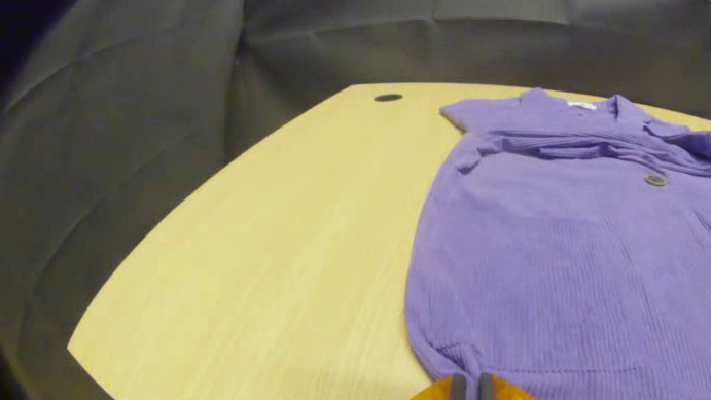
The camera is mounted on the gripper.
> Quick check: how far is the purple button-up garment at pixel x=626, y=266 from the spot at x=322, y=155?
Roughly 38.0 cm
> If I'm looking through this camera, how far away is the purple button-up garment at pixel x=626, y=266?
Roughly 17.7 cm
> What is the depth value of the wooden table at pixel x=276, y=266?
Roughly 27.1 cm
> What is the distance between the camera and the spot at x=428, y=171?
Roughly 35.6 cm
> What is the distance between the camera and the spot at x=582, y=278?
Roughly 18.3 cm
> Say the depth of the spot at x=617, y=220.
Roughly 22.0 cm
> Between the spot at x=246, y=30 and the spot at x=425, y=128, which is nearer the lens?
The spot at x=425, y=128
